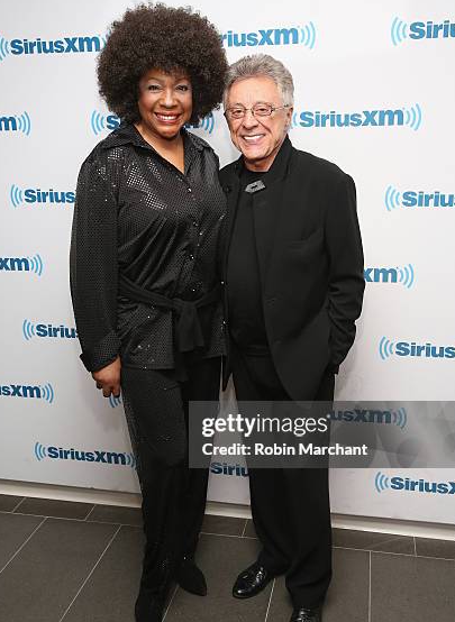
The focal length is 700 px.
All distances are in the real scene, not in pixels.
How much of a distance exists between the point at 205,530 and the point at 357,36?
71.0 inches

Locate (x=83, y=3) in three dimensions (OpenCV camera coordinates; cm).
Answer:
(-47, -99, 228)

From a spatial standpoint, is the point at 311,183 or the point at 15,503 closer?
the point at 311,183

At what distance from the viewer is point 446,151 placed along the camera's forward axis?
7.15ft

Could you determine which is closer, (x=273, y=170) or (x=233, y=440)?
(x=273, y=170)

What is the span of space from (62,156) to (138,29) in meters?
0.71

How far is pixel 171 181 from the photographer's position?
1.91 meters

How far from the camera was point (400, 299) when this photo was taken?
2341 millimetres

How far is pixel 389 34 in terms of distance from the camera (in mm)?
2120

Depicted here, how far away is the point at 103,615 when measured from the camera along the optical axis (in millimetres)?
2193

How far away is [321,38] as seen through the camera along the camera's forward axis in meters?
2.16

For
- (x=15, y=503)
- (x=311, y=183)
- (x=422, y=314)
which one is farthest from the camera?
(x=15, y=503)

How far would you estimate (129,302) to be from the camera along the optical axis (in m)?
1.95

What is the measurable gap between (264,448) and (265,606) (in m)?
0.51

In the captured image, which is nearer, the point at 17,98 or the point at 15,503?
the point at 17,98

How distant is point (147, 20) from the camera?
1859 millimetres

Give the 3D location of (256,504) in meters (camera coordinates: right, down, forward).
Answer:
(0.10, 0.64, 2.30)

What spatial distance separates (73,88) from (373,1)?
3.28 ft

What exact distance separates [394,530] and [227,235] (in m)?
1.37

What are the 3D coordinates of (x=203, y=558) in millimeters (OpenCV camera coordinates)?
(-84, 878, 2476)

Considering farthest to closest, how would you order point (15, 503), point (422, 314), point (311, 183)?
1. point (15, 503)
2. point (422, 314)
3. point (311, 183)

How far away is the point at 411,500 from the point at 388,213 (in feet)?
3.46

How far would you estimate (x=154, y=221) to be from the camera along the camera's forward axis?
1853 millimetres
